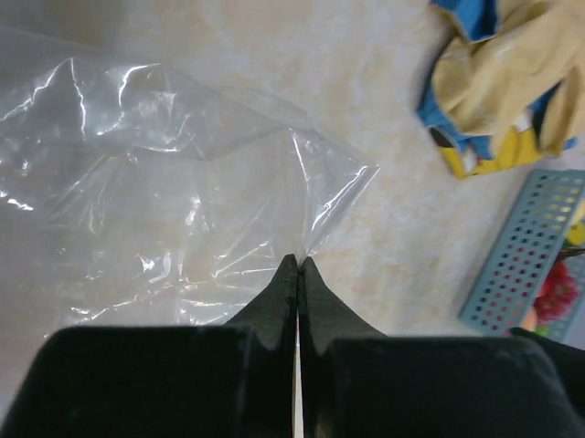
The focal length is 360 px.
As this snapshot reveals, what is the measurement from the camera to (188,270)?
285 millimetres

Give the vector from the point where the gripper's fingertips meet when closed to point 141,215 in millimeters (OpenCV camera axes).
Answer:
(-113, -22, 107)

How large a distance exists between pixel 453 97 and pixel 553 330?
48.8 centimetres

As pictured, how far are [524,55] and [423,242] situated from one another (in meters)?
0.23

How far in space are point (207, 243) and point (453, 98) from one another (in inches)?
10.90

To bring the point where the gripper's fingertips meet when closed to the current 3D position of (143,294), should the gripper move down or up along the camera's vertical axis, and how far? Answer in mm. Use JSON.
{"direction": "down", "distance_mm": 38}

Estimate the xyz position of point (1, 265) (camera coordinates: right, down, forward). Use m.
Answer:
(-0.184, 0.029, 0.219)

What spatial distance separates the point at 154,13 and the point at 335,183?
20.3 cm

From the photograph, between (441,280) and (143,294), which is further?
(441,280)

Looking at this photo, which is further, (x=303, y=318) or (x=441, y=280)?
(x=441, y=280)

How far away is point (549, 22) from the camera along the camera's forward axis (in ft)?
1.17

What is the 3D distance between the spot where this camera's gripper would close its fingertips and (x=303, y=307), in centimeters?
5.5

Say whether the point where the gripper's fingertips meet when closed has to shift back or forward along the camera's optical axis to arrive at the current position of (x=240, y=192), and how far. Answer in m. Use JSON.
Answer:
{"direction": "forward", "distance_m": 0.143}

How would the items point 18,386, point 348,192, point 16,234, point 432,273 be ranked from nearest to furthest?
point 16,234 → point 18,386 → point 348,192 → point 432,273

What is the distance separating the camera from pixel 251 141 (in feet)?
0.95

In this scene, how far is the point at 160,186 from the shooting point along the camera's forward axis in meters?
0.26

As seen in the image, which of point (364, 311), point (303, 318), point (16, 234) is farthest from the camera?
point (364, 311)

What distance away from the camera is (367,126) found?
0.35 metres

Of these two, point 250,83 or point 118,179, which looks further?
point 250,83

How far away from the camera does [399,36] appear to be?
0.34 m

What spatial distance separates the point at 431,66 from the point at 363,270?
0.23 m

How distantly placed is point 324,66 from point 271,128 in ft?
0.24

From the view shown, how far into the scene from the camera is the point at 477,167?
455mm

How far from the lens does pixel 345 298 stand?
39.7 centimetres

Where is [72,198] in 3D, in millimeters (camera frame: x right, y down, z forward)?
(-147, -14, 231)

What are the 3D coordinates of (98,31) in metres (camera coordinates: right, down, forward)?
(-0.122, -0.115, 0.216)

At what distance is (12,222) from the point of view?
217mm
